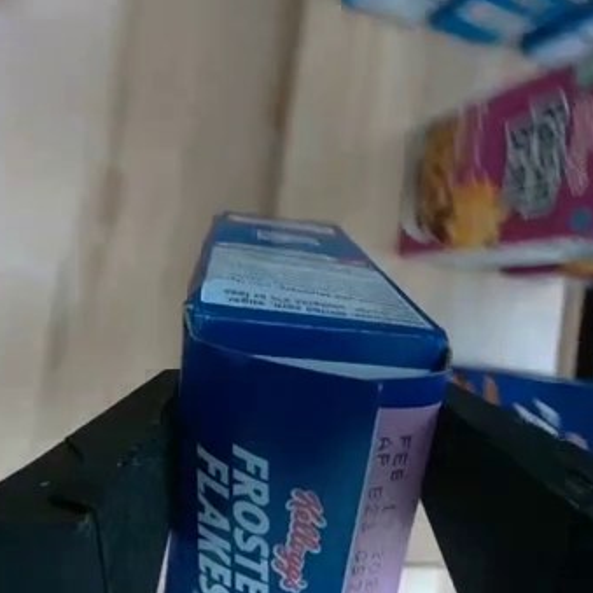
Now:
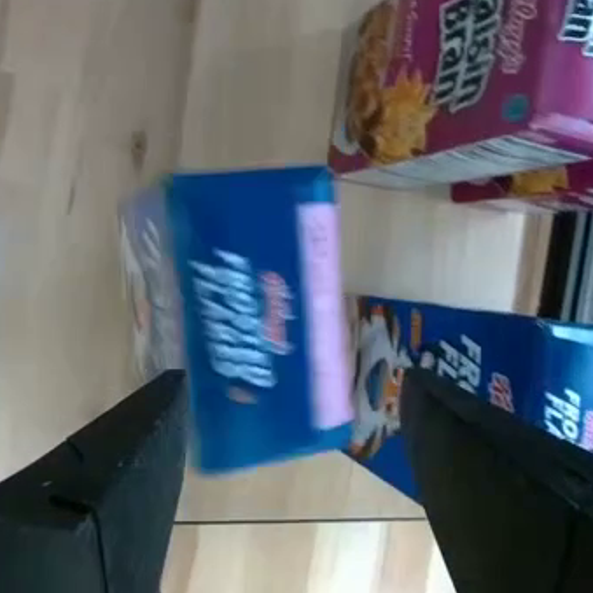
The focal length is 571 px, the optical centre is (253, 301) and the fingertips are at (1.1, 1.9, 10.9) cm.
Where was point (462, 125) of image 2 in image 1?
[533, 228]
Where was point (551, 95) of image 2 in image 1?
out of view
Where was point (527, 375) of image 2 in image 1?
out of view
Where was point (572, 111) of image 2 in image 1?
out of view
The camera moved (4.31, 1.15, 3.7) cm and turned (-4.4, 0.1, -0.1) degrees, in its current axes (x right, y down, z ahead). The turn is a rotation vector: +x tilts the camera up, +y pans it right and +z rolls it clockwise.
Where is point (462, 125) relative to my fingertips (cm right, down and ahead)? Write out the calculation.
In image 1: (533, 228)
Lens distortion: small
Corrected for the turn = (533, 228) rotated by (4.4, -0.1, 0.1) degrees = (536, 183)
Disparity in x = 536 − 462 = 74 px
Pixels from centre = 536 − 253 = 283 px
Depth = (focal length × move right − pixels from centre × move ahead) ÷ disparity = (571 × 4.31 − 283 × 3.7) ÷ 74 = (2461.01 − 1047.1) ÷ 74 = 1413.91 ÷ 74 = 19.1 cm
Right of the camera = (x − centre x) × depth ÷ focal length = (462 − 253) × 19.1 ÷ 571 = 7.0 cm
Down from the camera = (y − centre y) × depth ÷ focal length = (125 − 301) × 19.1 ÷ 571 = -5.9 cm
Offset = (right, down, depth) − fingertips = (7.0, -5.9, 19.1) − (1.1, 1.9, 10.9) = (5.9, -7.8, 8.2) cm
Would the fingertips close on that exact spot? no
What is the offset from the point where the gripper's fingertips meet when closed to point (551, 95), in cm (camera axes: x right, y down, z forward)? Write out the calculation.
In image 1: out of view, so can't triangulate
Depth ≈ 16.0 cm
Right of the camera ≈ 8.5 cm
Down from the camera ≈ -5.8 cm
Offset = (right, down, depth) − fingertips = (8.5, -5.8, 16.0) − (1.1, 1.9, 10.9) = (7.4, -7.7, 5.1) cm
Would the fingertips close on that exact spot? no
